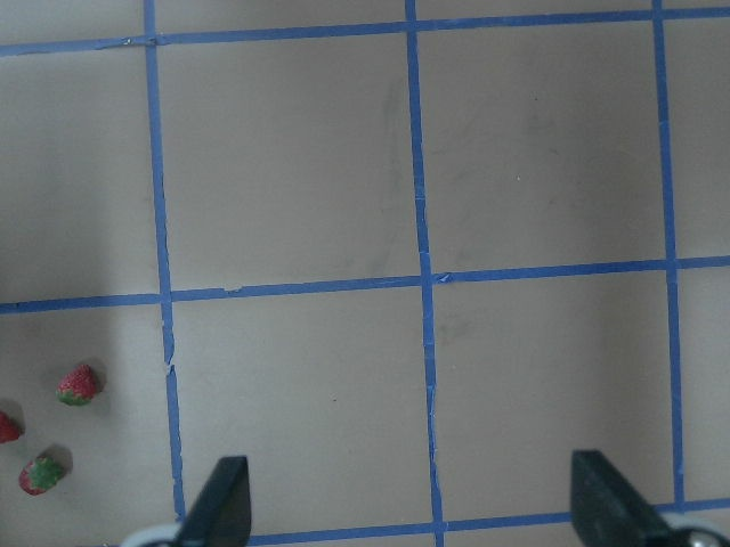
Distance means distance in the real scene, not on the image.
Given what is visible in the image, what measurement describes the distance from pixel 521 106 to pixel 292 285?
0.899 ft

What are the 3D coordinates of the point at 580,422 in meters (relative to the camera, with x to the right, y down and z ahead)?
(0.205, 0.141, 0.508)

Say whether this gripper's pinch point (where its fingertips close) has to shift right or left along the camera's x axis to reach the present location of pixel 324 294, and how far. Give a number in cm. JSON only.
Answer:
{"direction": "left", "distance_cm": 5.2}

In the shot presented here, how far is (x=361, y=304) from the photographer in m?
0.499

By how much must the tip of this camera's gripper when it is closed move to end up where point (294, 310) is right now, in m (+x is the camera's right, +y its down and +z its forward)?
(-0.080, -0.025, 0.337)

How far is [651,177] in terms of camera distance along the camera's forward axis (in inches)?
19.83

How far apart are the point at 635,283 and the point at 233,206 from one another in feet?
1.275

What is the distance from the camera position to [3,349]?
0.490m

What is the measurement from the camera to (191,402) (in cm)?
49.6

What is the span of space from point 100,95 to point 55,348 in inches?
9.40

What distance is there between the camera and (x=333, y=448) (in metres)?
0.501

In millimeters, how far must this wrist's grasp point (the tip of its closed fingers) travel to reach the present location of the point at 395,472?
367

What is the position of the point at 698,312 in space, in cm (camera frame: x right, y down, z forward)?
(32.0, 3.6, 50.8)

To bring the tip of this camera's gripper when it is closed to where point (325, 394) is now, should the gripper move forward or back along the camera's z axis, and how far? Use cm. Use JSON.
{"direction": "forward", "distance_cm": 34.0}

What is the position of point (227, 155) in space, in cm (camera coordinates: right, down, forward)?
(-12.9, -11.2, 49.2)

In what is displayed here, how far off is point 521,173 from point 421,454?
0.283m

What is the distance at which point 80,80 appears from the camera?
1.596 feet

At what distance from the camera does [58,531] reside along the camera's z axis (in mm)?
496

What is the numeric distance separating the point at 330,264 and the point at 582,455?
37.3 cm

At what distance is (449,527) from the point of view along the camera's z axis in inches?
19.94

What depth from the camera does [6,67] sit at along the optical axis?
0.484m

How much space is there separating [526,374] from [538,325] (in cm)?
4.8
